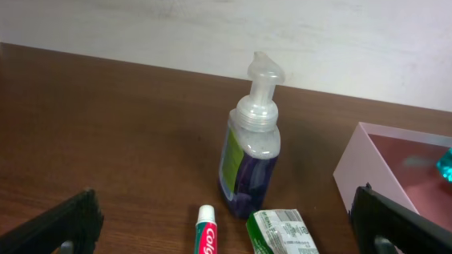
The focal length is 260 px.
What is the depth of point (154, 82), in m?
0.55
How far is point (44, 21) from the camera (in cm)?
58.7
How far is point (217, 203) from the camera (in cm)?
30.4
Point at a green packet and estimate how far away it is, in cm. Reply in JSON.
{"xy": [280, 236], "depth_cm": 23.6}
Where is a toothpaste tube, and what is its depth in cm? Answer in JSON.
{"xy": [205, 225], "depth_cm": 25.0}
